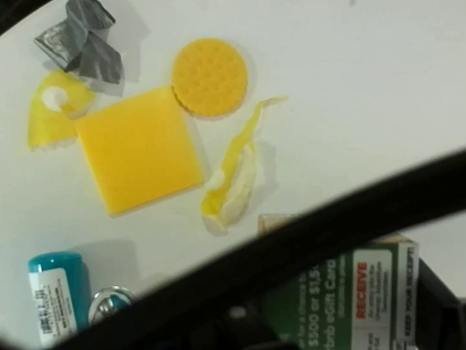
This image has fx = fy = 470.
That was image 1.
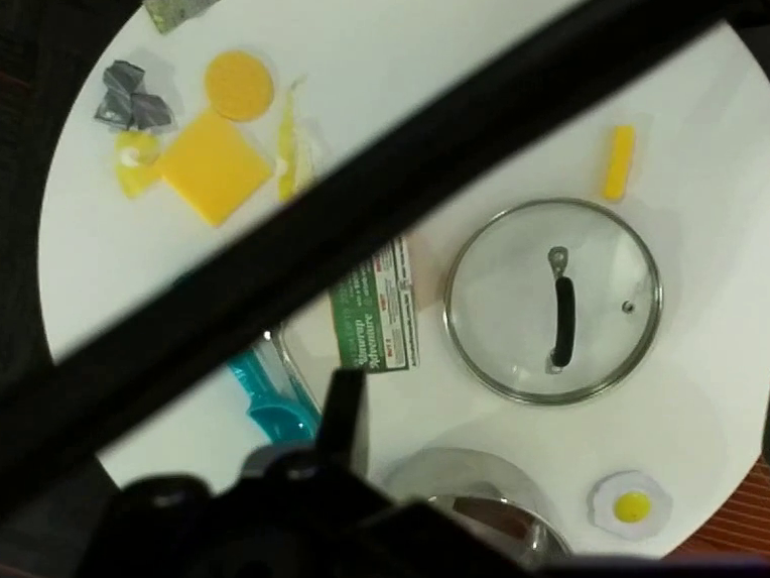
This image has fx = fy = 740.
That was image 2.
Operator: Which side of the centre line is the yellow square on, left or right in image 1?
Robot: left
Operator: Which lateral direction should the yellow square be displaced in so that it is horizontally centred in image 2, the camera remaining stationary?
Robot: right
